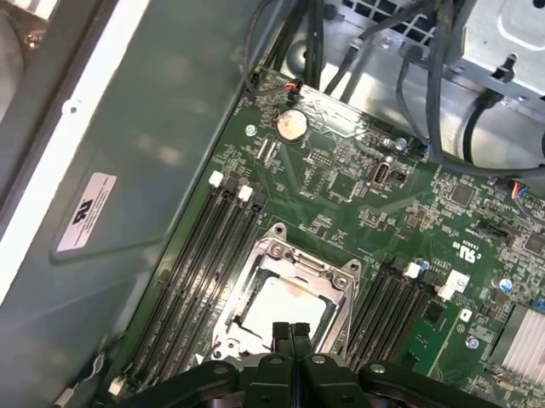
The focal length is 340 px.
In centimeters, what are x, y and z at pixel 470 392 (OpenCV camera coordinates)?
(13.3, 12.3, 22.2)

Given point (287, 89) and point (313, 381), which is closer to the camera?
point (313, 381)

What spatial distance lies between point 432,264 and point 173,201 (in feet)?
0.567

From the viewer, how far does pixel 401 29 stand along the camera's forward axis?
0.227 metres

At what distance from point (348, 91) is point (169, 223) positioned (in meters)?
0.155

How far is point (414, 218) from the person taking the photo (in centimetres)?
22.2

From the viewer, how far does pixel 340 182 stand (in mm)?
226

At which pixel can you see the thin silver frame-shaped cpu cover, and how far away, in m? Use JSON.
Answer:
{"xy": [302, 256], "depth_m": 0.220}

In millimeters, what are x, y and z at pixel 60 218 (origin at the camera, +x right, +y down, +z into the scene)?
(-66, 3, 106)

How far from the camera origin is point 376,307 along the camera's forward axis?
0.223m

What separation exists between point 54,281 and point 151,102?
7.3cm

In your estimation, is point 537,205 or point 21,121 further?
point 537,205

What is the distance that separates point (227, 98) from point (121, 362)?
0.620 ft

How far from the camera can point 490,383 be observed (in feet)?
0.727

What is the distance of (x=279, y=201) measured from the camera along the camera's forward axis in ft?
0.744

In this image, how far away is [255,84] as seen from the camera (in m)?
0.228

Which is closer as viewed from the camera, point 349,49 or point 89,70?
point 89,70

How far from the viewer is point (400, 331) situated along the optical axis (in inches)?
8.65
